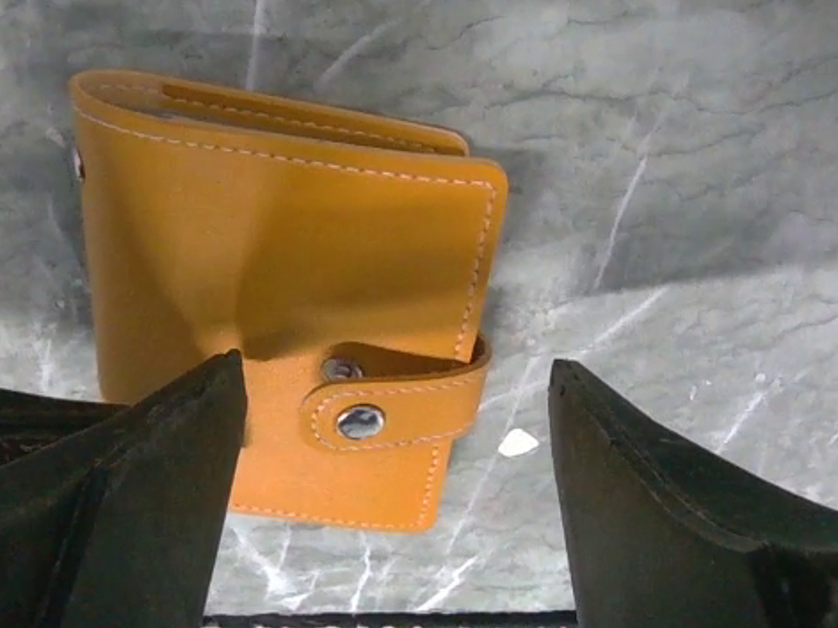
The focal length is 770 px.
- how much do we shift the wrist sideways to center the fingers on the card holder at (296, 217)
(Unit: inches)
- 0.7 in left
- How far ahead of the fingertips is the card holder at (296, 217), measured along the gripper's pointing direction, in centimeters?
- 1.5 cm
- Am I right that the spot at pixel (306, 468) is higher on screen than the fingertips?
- no
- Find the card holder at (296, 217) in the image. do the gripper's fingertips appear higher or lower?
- lower
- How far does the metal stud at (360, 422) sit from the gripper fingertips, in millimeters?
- 15 mm
